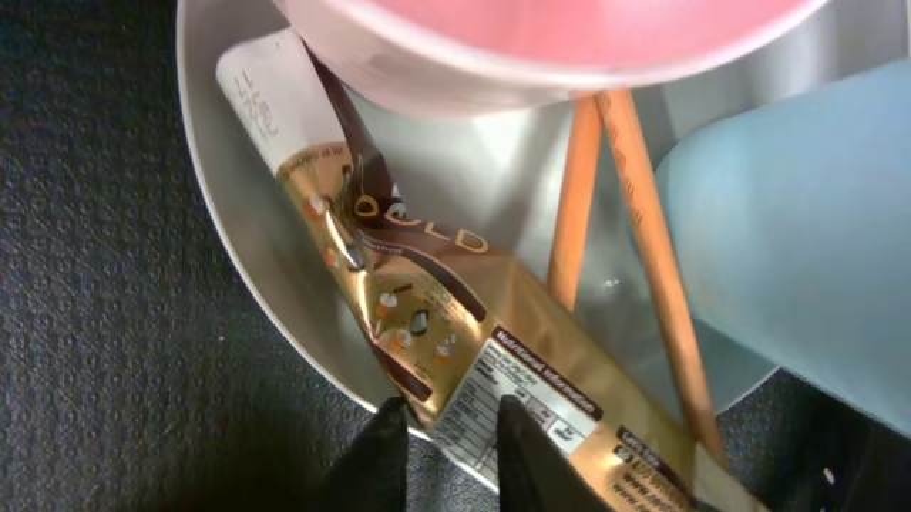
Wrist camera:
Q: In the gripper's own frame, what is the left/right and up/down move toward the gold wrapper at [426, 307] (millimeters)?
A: Left: 5 millimetres / up: 23 millimetres.
